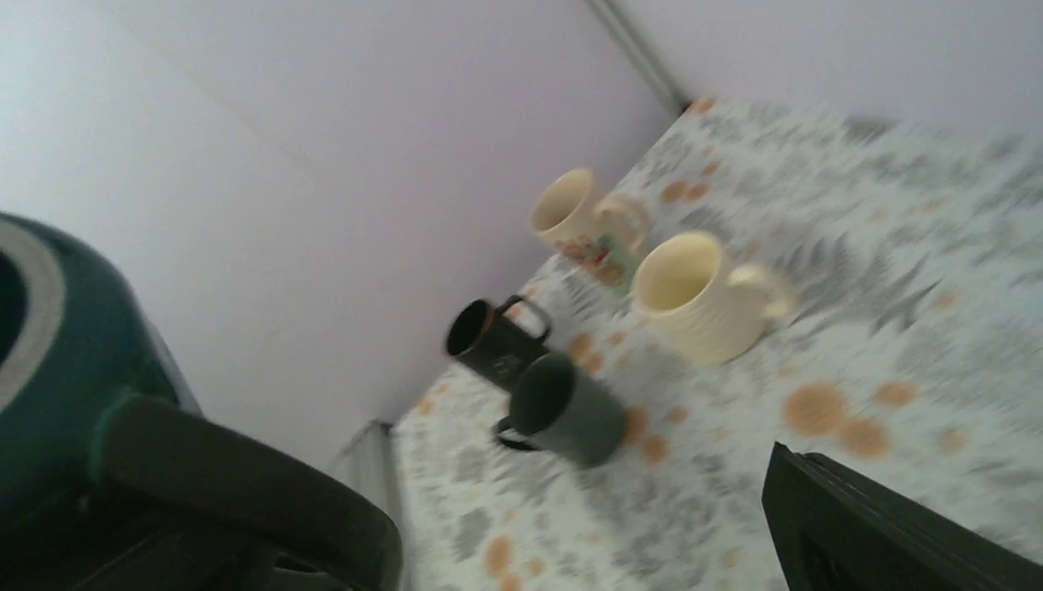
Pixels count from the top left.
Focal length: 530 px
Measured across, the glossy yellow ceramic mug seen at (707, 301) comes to 12.0 cm.
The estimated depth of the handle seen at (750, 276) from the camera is 42.8 cm.
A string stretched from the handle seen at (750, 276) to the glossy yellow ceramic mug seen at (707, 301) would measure 3.9 cm.
